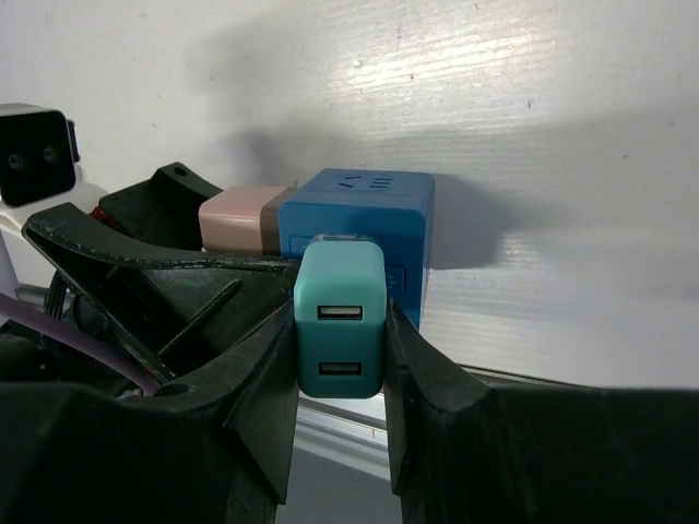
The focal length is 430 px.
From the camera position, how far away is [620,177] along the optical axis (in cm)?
18.0

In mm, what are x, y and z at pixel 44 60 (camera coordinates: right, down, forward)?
(-296, -188, 400)

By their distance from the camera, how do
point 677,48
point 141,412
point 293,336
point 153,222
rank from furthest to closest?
point 153,222
point 677,48
point 293,336
point 141,412

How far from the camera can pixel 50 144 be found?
0.210 m

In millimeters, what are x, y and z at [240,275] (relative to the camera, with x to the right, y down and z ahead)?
(-48, 6, 176)

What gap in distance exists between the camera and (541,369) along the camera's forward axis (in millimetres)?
223

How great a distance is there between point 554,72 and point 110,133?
14.16 inches

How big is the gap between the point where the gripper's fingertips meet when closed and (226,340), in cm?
6.6

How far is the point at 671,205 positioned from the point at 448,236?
0.322 feet

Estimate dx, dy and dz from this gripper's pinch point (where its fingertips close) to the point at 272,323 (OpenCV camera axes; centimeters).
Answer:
(-1.8, -0.1, -3.2)

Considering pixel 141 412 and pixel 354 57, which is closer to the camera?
pixel 141 412

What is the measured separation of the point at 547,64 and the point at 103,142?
0.373 m

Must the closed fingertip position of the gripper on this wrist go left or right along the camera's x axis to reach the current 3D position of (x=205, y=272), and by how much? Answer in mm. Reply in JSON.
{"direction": "left", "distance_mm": 58}

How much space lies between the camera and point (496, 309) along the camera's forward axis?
227mm

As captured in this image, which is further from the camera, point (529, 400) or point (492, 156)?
point (492, 156)

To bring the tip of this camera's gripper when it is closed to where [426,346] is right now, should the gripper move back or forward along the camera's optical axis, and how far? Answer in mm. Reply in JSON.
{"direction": "back", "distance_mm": 47}

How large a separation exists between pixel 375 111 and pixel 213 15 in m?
0.135

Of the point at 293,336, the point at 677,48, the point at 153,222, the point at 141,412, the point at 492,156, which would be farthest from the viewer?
the point at 153,222

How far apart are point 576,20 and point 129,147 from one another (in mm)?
344

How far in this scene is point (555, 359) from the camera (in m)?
0.217

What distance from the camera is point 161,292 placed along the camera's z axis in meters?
0.185

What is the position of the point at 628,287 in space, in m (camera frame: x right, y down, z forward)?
(0.120, 0.012, 0.190)

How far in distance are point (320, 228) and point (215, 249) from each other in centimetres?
6.2

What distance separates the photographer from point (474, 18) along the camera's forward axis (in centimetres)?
19.3

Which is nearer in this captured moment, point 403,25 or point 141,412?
point 141,412

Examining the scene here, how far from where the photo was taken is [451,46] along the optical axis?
201mm

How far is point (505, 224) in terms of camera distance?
0.212m
